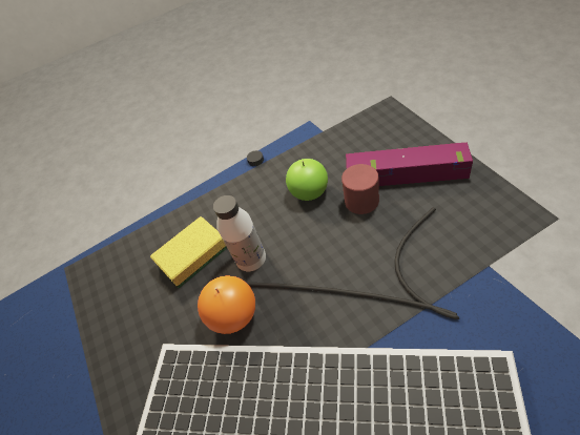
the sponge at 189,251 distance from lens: 62.5 centimeters.
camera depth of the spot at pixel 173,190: 211.3 centimeters.
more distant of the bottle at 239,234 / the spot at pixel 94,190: The spot at pixel 94,190.
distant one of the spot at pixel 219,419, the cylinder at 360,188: The cylinder at 360,188.
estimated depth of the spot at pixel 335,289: 56.5 centimeters.
